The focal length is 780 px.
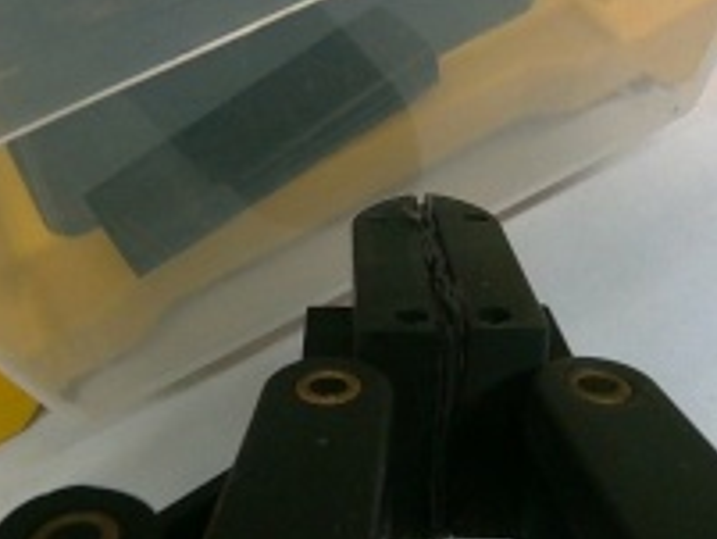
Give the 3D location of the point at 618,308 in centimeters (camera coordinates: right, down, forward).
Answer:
(4.7, 0.7, 14.0)

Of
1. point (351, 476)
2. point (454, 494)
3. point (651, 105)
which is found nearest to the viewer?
point (351, 476)

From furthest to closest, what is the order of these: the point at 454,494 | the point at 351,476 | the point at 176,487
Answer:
1. the point at 176,487
2. the point at 454,494
3. the point at 351,476

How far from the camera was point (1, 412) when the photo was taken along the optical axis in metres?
0.132

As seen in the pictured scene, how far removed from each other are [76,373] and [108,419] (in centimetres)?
1.3

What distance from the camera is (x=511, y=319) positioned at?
3.01 inches

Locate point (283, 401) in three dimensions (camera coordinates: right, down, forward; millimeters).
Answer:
(-6, 11, 67)

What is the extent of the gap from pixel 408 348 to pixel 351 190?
64 millimetres

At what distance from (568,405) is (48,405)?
3.92 inches

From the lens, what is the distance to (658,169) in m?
0.154

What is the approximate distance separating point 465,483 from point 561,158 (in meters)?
0.093

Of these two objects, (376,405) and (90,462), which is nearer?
(376,405)

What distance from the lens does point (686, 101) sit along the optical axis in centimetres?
15.8

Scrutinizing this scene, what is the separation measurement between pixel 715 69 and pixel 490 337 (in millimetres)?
117

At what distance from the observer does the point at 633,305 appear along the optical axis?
0.141 metres

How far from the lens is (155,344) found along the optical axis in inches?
5.41

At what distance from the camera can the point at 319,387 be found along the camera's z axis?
0.227ft

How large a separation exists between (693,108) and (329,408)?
126 mm

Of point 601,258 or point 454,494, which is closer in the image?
point 454,494

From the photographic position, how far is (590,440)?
0.063 meters

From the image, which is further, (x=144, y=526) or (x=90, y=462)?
(x=90, y=462)

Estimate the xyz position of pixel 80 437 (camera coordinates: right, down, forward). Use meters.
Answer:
(-0.050, 0.030, 0.139)

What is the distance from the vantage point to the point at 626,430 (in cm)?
6.4
